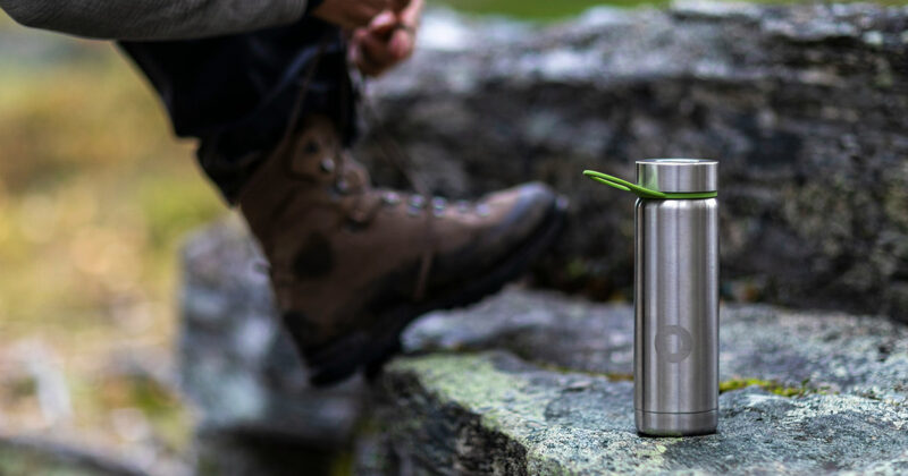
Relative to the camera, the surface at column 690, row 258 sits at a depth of 1.01 m.
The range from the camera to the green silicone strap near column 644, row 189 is 1.01 m.
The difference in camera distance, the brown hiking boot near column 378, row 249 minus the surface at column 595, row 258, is -0.23 m.
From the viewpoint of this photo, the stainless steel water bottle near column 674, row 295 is 1.01 m away.
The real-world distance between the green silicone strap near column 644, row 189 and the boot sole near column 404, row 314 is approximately 0.43 m.
